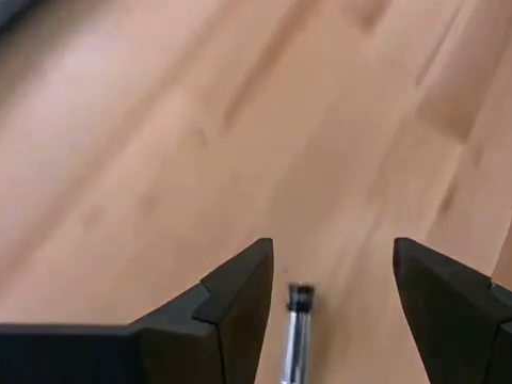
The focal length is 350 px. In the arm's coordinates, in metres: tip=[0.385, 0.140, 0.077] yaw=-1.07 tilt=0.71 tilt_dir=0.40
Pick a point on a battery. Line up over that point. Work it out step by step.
Battery: pixel (297, 331)
Going straight down, the gripper lands at: (313, 283)
Gap right in the picture ~ -0.009 m
Gap up in the picture ~ -0.025 m
Picture right, in the arm's axes = (cos(yaw), sin(yaw)) = (cos(-1.07), sin(-1.07)) = (0.480, -0.877)
Picture up, in the arm's axes = (-sin(yaw), cos(yaw)) = (0.877, 0.480)
Move = gap right * picture right + gap up * picture up = -0.009 * (0.480, -0.877) + (-0.025) * (0.877, 0.480) = (-0.026, -0.004) m
Target = tip + move = (0.385, 0.140) + (-0.026, -0.004) = (0.359, 0.136) m
Distance to move = sqrt((-0.026)**2 + (-0.004)**2) = 0.026 m
Lined up to begin with (within 0.02 m)? 0.026 >= 0.02, so no
